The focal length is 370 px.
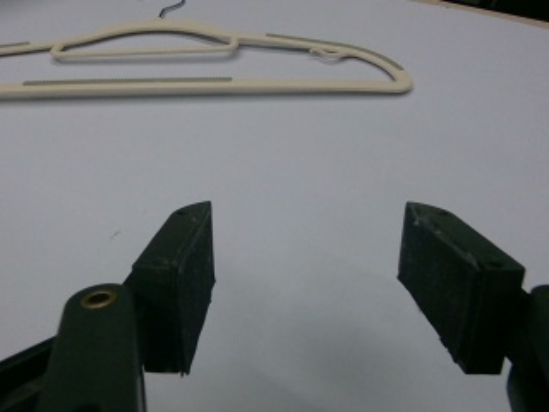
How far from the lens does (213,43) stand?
1.118 feet

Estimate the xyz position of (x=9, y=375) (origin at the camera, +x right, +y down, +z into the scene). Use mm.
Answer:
(-44, 28, 62)

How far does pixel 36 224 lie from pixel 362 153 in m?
0.19

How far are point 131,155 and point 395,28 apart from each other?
0.28 m

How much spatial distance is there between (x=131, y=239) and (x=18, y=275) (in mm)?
52

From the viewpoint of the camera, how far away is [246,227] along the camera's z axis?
193 mm

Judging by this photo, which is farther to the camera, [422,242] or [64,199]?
[64,199]

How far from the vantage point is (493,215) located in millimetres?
198

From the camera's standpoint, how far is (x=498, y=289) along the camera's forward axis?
6.8cm

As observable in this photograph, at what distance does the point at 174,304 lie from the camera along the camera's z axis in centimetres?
7.0

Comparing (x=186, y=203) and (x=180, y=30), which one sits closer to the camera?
(x=186, y=203)

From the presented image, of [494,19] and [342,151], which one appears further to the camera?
[494,19]

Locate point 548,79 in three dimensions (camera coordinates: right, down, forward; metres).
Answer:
(0.218, -0.101, 0.294)

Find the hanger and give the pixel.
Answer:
[170,86]

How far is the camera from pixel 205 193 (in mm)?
210

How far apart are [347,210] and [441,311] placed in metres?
0.12

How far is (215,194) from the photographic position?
0.21 m

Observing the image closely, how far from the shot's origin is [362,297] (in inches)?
6.53
